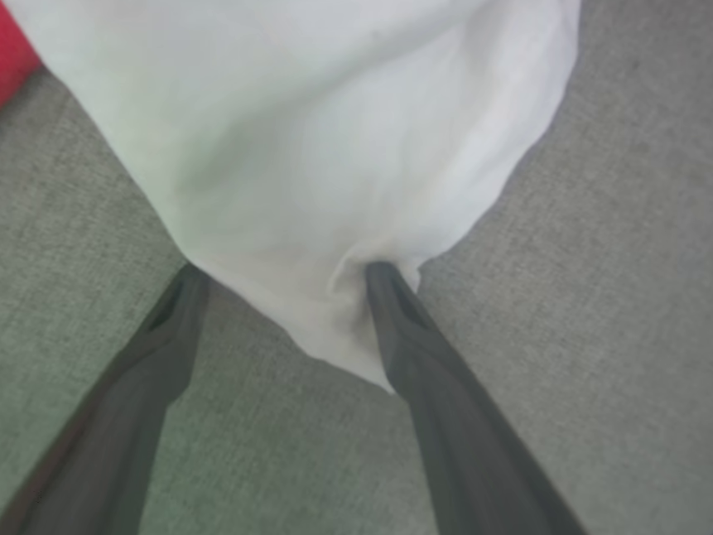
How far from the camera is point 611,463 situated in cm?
12.2

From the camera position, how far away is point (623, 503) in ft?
0.415

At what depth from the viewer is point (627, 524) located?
0.129 metres

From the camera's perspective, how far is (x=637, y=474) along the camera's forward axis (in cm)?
12.5

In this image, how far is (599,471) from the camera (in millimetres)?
122
